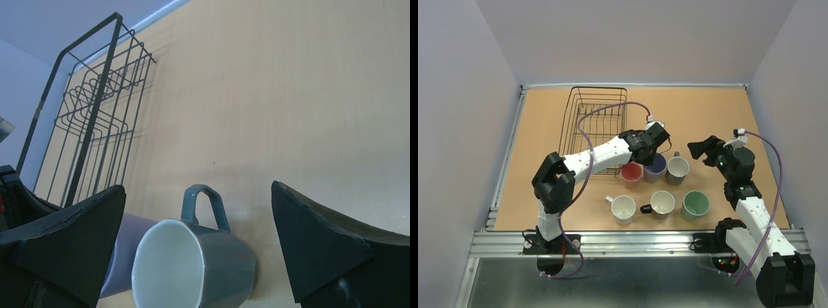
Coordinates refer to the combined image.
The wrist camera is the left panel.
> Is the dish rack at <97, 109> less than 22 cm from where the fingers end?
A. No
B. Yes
A.
